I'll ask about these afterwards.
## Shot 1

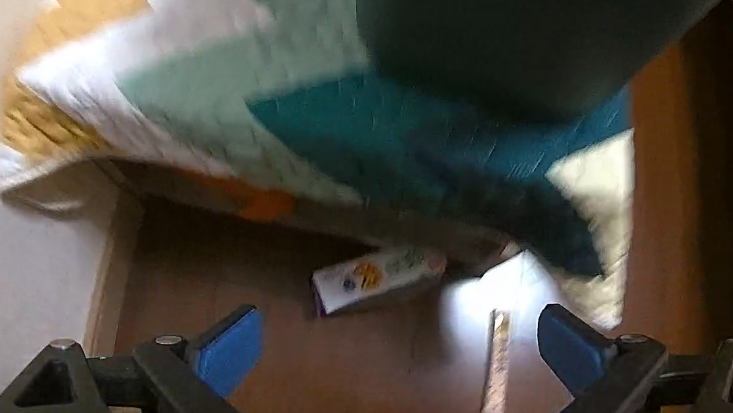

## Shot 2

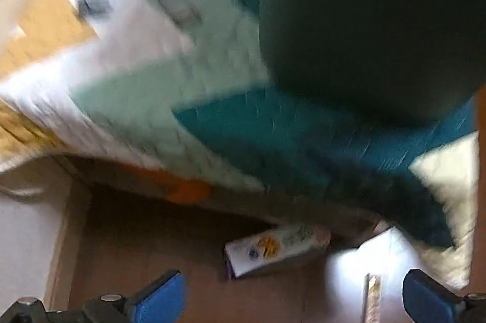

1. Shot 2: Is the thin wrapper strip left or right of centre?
Right.
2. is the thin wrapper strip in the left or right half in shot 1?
Right.
